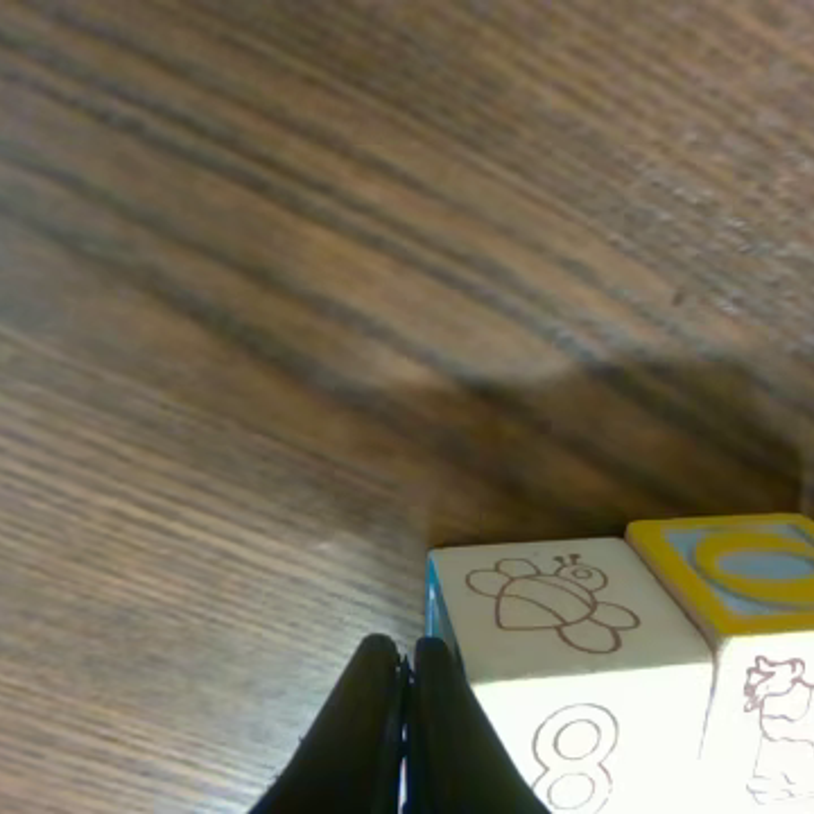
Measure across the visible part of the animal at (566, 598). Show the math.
Actual size: about 2.3 cm
Endpoints: (468, 572), (636, 618)
Size in the image = sqrt((636 - 468)^2 + (618 - 572)^2) = 174 px
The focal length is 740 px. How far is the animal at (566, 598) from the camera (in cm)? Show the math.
Distance = focal length * actual size / size in the image = 740 * 2.3 / 174 = 9.8 cm
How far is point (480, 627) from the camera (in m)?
0.093
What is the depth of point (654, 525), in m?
0.111
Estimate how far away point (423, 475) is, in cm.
10.8
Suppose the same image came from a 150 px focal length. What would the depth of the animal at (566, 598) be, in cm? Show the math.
Distance = focal length * actual size / size in the image = 150 * 2.3 / 174 = 2.0 cm
